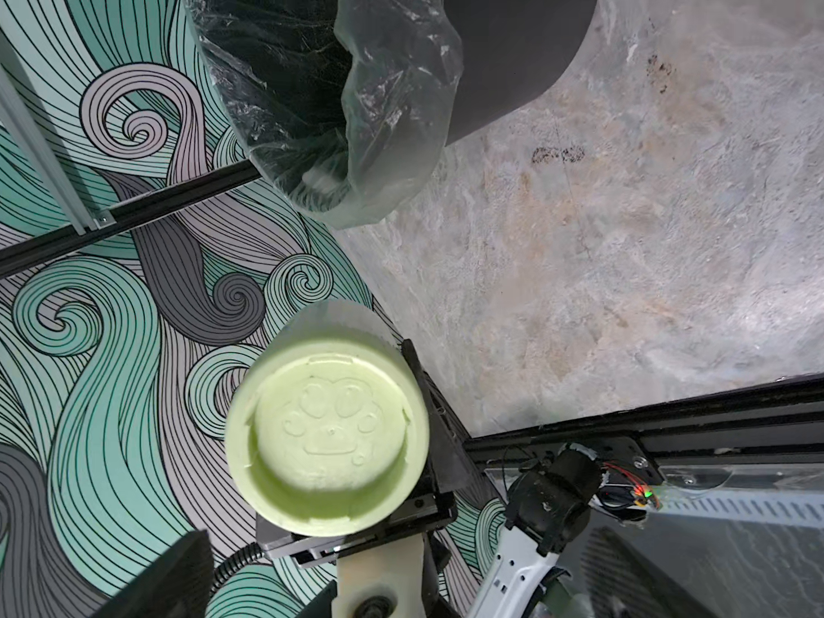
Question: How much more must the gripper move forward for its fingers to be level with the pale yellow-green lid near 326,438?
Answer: 5.6 cm in the pointing direction.

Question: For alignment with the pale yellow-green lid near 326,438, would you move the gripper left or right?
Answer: My answer: left.

